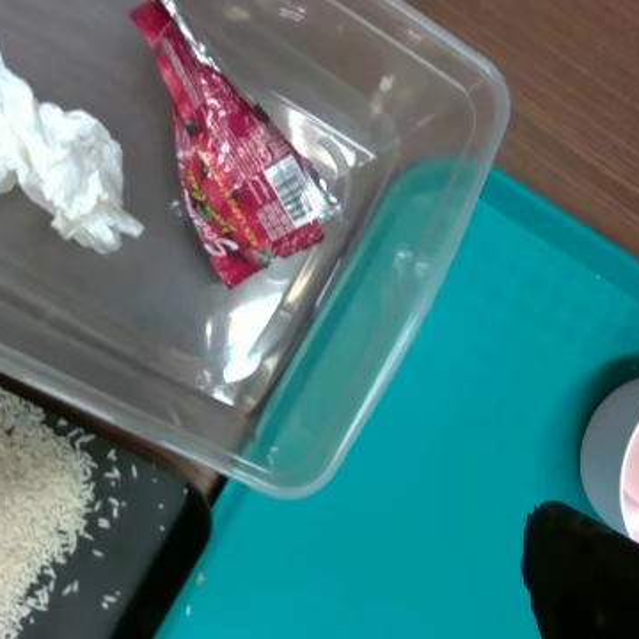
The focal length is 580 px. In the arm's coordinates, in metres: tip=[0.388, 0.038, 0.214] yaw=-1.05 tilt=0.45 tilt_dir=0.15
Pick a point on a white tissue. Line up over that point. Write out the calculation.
White tissue: at (7, 142)
Spot straight below the gripper: (179, 368)
Offset right in the image ≈ -0.074 m
Offset up in the image ≈ 0.101 m
Image right, in the arm's axes = (cos(yaw), sin(yaw)) = (cos(-1.05), sin(-1.05)) = (0.498, -0.867)
Image up, in the arm's axes = (-sin(yaw), cos(yaw)) = (0.867, 0.498)
Move = offset right * image right + offset up * image up = -0.074 * (0.498, -0.867) + 0.101 * (0.867, 0.498) = (0.051, 0.114) m
New position = tip + move = (0.388, 0.038) + (0.051, 0.114) = (0.439, 0.152) m
Distance to move = sqrt(0.051^2 + 0.114^2) = 0.125 m
Lined up before the move (within 0.02 m)? 0.125 >= 0.02, so no
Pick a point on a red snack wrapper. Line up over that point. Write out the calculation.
Red snack wrapper: at (256, 197)
Spot straight below the gripper: (179, 368)
Offset right in the image ≈ 0.036 m
Offset up in the image ≈ 0.087 m
Image right, in the arm's axes = (cos(yaw), sin(yaw)) = (cos(-1.05), sin(-1.05)) = (0.498, -0.867)
Image up, in the arm's axes = (-sin(yaw), cos(yaw)) = (0.867, 0.498)
Move = offset right * image right + offset up * image up = 0.036 * (0.498, -0.867) + 0.087 * (0.867, 0.498) = (0.093, 0.012) m
New position = tip + move = (0.388, 0.038) + (0.093, 0.012) = (0.481, 0.050) m
Distance to move = sqrt(0.093^2 + 0.012^2) = 0.094 m
Lined up before the move (within 0.02 m)? 0.094 >= 0.02, so no
